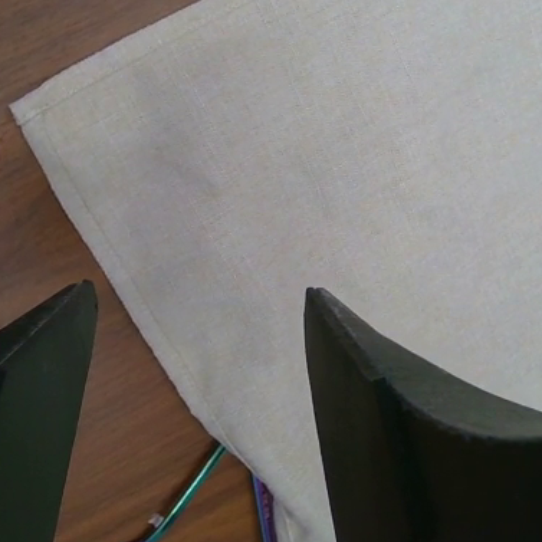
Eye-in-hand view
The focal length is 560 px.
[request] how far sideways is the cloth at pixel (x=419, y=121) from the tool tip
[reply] right by 0.106 m
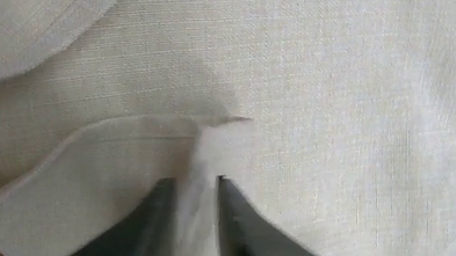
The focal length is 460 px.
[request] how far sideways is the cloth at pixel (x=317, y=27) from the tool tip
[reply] right by 0.054 m
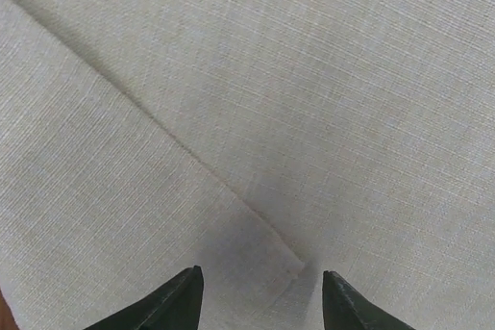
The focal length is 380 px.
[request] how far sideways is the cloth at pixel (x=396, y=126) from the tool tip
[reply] right by 0.053 m
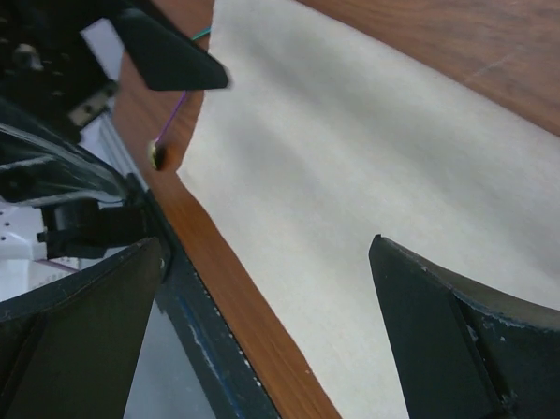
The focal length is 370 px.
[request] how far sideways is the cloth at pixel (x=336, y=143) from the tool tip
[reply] right by 0.054 m
